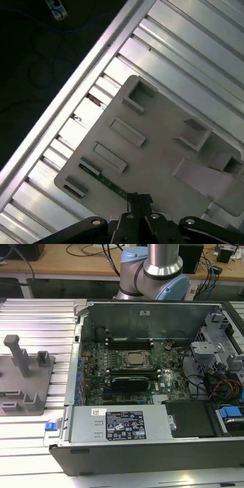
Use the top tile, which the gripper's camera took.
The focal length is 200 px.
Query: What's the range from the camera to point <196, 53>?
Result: Point <196, 53> sits 0.325 m from the camera.
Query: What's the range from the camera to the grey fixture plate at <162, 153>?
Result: The grey fixture plate at <162, 153> sits 0.306 m from the camera.
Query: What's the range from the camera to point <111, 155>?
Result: Point <111, 155> sits 0.295 m from the camera.
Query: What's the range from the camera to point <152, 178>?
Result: Point <152, 178> sits 0.304 m from the camera.
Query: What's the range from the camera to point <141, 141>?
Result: Point <141, 141> sits 0.295 m from the camera.
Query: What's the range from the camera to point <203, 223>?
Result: Point <203, 223> sits 0.107 m from the camera.
